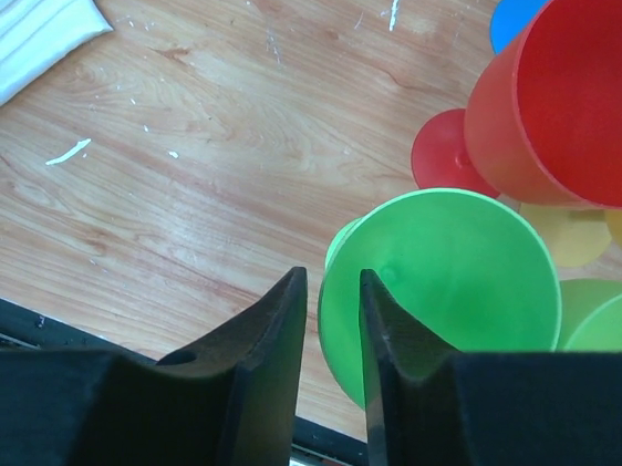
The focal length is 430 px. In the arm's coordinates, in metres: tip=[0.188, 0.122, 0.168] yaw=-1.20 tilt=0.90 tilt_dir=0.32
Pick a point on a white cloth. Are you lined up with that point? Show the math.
White cloth: pixel (80, 21)
Going straight down, the gripper lands at: (327, 259)
Offset right in the picture ≈ -0.166 m
Offset up in the picture ≈ 0.159 m
Picture right, in the arm's axes = (cos(yaw), sin(yaw)) = (cos(-1.20), sin(-1.20)) = (0.362, -0.932)
Picture up, in the arm's axes = (-sin(yaw), cos(yaw)) = (0.932, 0.362)
Move = offset right × picture right + offset up × picture up = -0.166 × (0.362, -0.932) + 0.159 × (0.932, 0.362) = (0.088, 0.212) m
Target = tip + move = (0.188, 0.122) + (0.088, 0.212) = (0.276, 0.334) m
Length of the move = √(0.088² + 0.212²) = 0.230 m
Lined up (within 0.02 m)? 0.230 ≥ 0.02, so no
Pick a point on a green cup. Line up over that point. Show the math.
Green cup: pixel (460, 260)
Going straight down, the gripper lands at: (327, 259)
Offset right in the picture ≈ 0.054 m
Offset up in the picture ≈ 0.006 m
Picture right, in the arm's axes = (cos(yaw), sin(yaw)) = (cos(-1.20), sin(-1.20)) = (0.362, -0.932)
Picture up, in the arm's axes = (-sin(yaw), cos(yaw)) = (0.932, 0.362)
Move = offset right × picture right + offset up × picture up = 0.054 × (0.362, -0.932) + 0.006 × (0.932, 0.362) = (0.025, -0.048) m
Target = tip + move = (0.188, 0.122) + (0.025, -0.048) = (0.213, 0.074) m
Length of the move = √(0.025² + (-0.048)²) = 0.054 m
Lined up before moving (within 0.02 m)? 0.054 ≥ 0.02, so no
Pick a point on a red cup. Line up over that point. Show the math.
Red cup: pixel (587, 116)
Going straight down, the gripper lands at: (327, 259)
Offset right in the picture ≈ 0.128 m
Offset up in the picture ≈ 0.076 m
Picture right, in the arm's axes = (cos(yaw), sin(yaw)) = (cos(-1.20), sin(-1.20)) = (0.362, -0.932)
Picture up, in the arm's axes = (-sin(yaw), cos(yaw)) = (0.932, 0.362)
Move = offset right × picture right + offset up × picture up = 0.128 × (0.362, -0.932) + 0.076 × (0.932, 0.362) = (0.117, -0.092) m
Target = tip + move = (0.188, 0.122) + (0.117, -0.092) = (0.305, 0.030) m
Length of the move = √(0.117² + (-0.092)²) = 0.149 m
Lined up before moving (within 0.02 m)? 0.149 ≥ 0.02, so no
